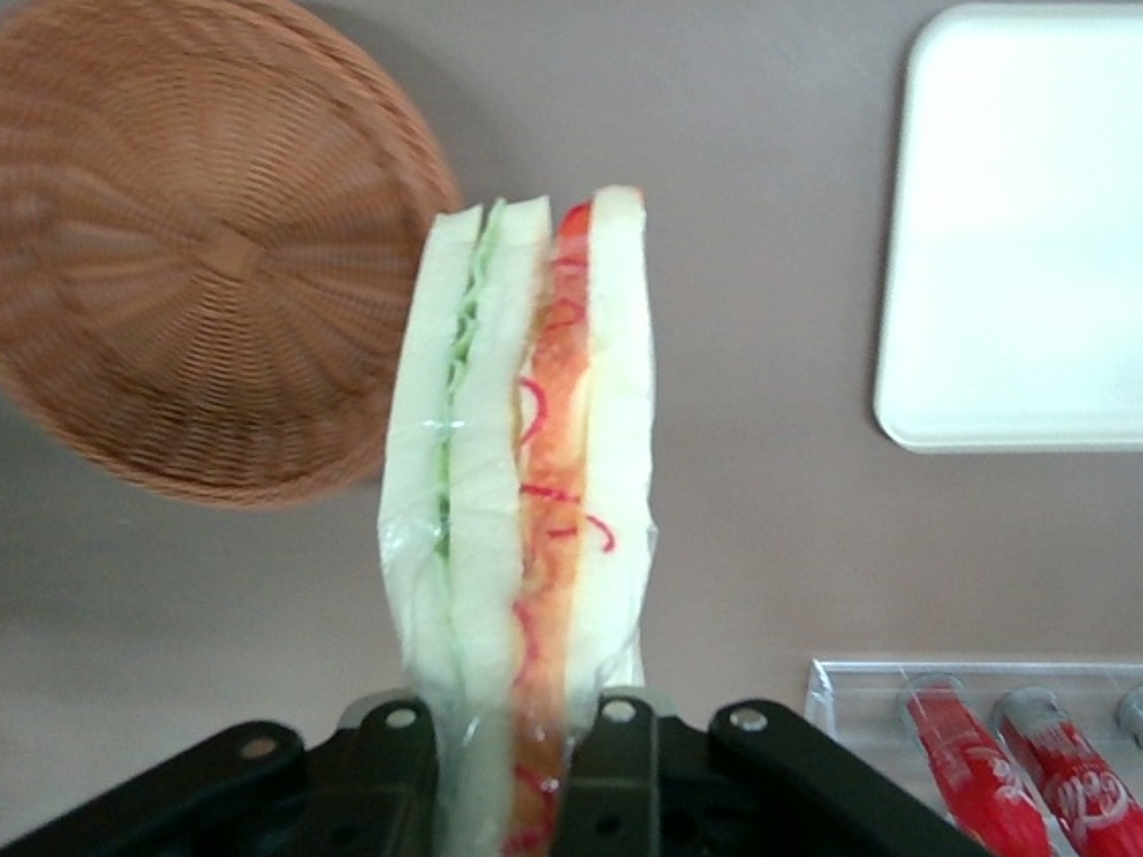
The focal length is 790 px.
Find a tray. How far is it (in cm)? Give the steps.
Location: (1089, 229)
Edges: (1070, 7), (1070, 450)
Size in pixels = 450 - 7 = 443 px
Real size ≈ 27.7 cm
Depth = focal length × real size / size in pixels = 790 × 27.7 / 443 = 49.4 cm
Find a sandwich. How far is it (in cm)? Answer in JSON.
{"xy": [521, 515], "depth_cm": 13.1}
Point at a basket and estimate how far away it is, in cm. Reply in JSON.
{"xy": [185, 229], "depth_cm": 45.7}
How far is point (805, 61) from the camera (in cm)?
44.9
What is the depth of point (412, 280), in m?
0.467
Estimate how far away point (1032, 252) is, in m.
0.485
